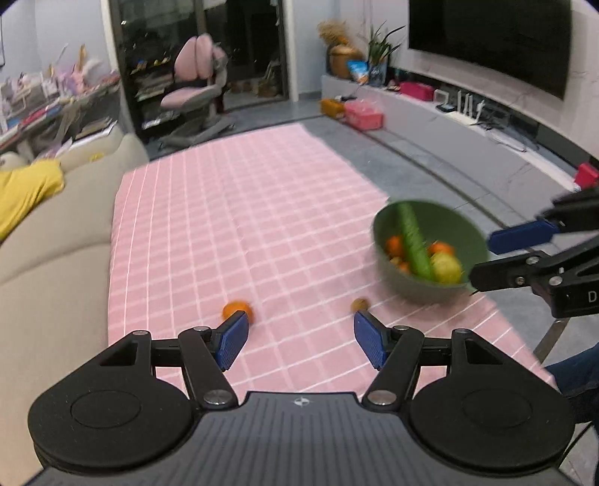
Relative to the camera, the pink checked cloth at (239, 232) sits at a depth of 53.1 cm.
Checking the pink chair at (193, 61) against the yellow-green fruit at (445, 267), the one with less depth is the yellow-green fruit.
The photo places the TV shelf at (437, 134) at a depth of 156.4 cm.
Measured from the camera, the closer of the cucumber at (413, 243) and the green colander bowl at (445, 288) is the green colander bowl.
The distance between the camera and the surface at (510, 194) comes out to 120.8 cm.
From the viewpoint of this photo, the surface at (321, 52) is 242.8 cm away.
